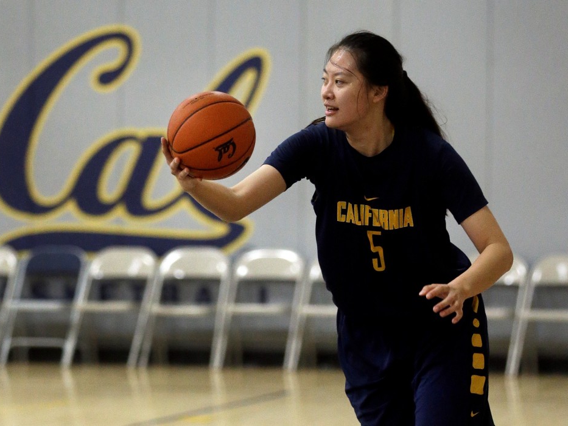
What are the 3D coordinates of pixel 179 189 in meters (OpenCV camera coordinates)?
(-1.00, -0.22, 15.41)

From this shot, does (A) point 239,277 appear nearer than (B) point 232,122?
No

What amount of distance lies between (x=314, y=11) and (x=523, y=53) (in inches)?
80.5

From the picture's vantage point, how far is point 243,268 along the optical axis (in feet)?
47.0

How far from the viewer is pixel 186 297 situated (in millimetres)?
15110

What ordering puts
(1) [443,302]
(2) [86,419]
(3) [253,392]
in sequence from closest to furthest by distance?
(1) [443,302] < (2) [86,419] < (3) [253,392]

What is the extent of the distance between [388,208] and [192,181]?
0.58m

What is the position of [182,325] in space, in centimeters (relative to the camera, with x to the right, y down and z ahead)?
(-94, 106, 1506)

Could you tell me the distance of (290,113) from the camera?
49.3ft

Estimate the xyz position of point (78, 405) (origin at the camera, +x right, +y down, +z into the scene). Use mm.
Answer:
(-1307, 1224, 10228)

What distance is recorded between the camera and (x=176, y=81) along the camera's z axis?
50.8 ft

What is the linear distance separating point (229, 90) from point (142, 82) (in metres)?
0.94

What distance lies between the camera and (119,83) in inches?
620

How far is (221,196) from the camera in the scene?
4.68 m

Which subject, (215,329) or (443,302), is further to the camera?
(215,329)

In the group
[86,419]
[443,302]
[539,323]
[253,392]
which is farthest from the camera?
[539,323]

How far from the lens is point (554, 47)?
13927 millimetres

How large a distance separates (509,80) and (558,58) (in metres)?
0.49

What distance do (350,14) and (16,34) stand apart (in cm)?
350

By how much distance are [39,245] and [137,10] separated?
2.50 metres

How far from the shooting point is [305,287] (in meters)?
14.5

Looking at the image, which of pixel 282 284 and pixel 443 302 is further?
pixel 282 284

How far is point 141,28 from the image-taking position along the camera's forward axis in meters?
15.6
